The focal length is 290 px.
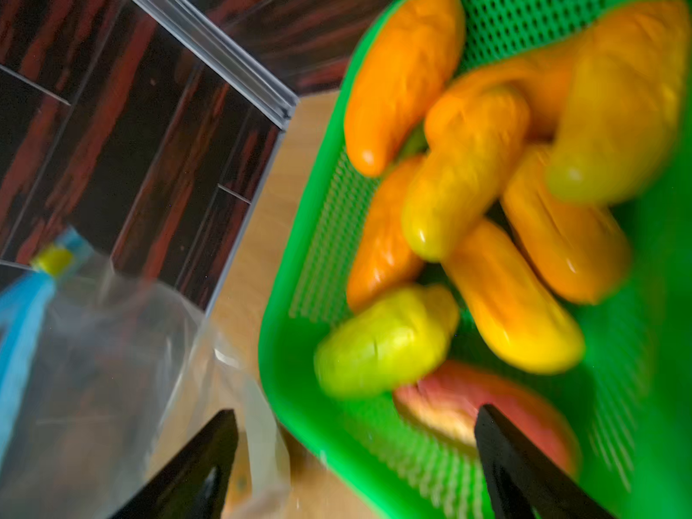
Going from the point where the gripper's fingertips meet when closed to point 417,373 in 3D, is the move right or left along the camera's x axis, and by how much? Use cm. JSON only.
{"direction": "right", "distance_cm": 4.5}

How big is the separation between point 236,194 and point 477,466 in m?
0.597

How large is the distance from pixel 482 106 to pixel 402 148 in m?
0.088

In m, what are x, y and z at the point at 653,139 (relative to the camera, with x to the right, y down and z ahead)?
(0.147, -0.054, 0.137)

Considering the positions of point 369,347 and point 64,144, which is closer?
point 369,347

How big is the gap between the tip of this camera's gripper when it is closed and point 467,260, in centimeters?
14.0

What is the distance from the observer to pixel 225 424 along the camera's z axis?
0.296 feet

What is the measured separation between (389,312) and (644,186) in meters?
0.148

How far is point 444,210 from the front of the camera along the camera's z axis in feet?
0.607

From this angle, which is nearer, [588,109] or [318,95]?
[588,109]

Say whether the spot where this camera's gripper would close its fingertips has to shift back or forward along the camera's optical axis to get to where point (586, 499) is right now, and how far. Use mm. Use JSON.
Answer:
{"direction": "back", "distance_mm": 35}

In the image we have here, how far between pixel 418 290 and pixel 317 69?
43.4 centimetres

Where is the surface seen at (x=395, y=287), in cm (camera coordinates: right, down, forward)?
(4.2, 2.2, 24.4)

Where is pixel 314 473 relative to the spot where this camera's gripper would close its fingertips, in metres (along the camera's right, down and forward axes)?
(-0.034, 0.156, 0.206)

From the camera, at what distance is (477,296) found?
0.191 m

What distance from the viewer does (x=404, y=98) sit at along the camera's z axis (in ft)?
0.772

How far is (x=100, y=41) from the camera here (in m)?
0.431

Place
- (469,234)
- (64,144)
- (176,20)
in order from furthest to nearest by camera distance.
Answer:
(176,20)
(64,144)
(469,234)

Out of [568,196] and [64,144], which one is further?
[64,144]

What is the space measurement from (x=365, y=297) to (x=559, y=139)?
169mm

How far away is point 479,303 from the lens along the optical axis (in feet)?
0.622

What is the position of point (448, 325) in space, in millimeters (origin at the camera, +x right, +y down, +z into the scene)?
(68, 40, 191)

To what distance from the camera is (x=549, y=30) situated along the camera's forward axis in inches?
8.61

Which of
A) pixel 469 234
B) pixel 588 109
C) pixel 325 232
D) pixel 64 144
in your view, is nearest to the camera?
pixel 588 109

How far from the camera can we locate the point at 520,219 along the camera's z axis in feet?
0.604

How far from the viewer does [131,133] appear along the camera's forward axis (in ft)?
1.574

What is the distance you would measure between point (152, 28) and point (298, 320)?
0.515m
